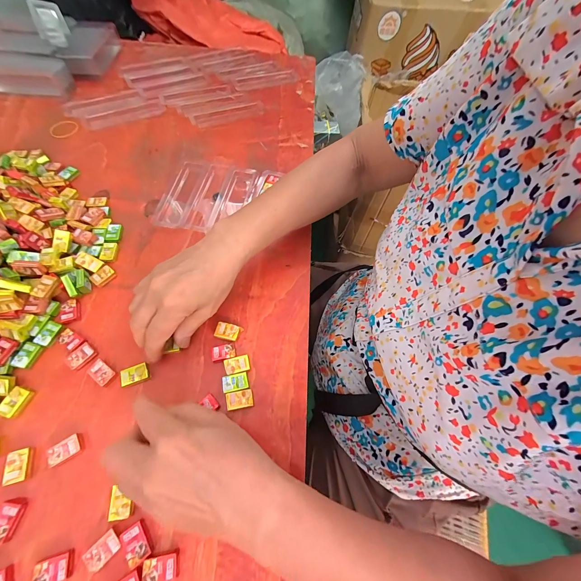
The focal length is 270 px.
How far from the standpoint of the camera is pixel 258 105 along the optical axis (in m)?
0.50

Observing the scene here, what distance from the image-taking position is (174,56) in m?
0.56

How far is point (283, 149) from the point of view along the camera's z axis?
45.6 centimetres

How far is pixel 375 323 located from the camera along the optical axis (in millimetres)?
254

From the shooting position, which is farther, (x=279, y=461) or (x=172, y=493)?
(x=279, y=461)

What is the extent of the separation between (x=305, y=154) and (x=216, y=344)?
34.5cm

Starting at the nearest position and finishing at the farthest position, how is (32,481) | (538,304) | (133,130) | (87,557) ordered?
1. (538,304)
2. (87,557)
3. (32,481)
4. (133,130)

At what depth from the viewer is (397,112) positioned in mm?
258

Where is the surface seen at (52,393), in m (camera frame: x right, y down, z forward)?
(-0.237, 0.103, 0.264)

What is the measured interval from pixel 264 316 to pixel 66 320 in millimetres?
218

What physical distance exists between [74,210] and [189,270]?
0.757ft

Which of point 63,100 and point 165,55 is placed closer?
point 63,100

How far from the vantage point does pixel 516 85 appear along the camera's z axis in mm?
175

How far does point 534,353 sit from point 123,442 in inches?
10.72

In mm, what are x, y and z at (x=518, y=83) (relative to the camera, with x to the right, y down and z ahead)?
(150, -136, 174)

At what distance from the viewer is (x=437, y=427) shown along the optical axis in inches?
7.66

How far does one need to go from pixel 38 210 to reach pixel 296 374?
38.3 centimetres

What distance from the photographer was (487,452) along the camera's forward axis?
0.17 meters

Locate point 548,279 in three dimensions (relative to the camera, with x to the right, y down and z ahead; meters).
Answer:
(0.138, -0.006, 0.142)

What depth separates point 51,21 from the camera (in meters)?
0.50

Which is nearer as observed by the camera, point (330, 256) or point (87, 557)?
point (87, 557)

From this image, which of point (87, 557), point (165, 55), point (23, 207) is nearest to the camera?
point (87, 557)

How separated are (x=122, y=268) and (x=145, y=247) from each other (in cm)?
4.0
